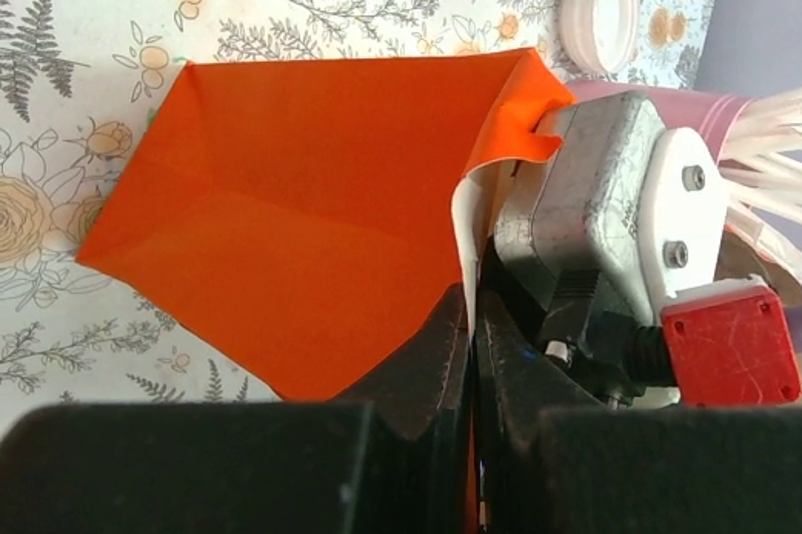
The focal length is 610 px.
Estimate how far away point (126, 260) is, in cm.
25.4
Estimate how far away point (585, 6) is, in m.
0.473
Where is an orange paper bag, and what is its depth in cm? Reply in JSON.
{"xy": [279, 210], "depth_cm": 21.4}
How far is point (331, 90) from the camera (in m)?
0.211
